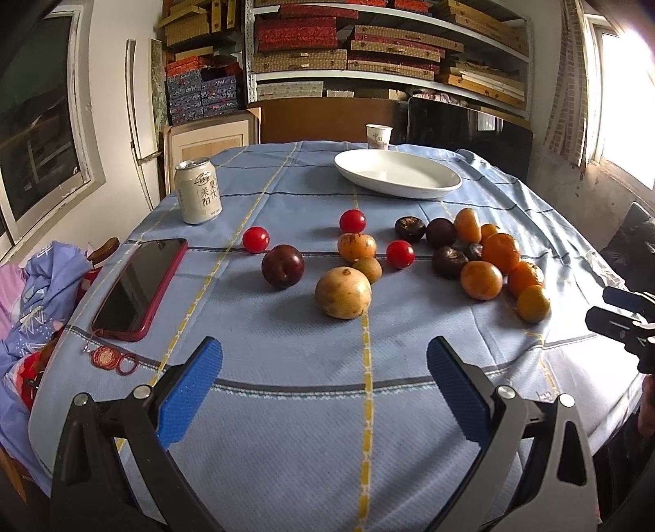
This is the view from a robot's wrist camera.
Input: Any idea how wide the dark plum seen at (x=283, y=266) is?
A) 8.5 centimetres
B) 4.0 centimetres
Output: B
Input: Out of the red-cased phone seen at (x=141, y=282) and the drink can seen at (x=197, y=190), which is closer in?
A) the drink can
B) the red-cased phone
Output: B
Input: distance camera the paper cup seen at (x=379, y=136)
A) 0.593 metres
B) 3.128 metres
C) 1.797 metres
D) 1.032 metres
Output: A
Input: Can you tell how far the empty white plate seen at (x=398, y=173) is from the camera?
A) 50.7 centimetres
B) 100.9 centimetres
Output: A
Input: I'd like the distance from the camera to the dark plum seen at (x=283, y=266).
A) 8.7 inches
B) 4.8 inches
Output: A
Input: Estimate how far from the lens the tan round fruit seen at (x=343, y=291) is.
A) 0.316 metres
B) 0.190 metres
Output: B
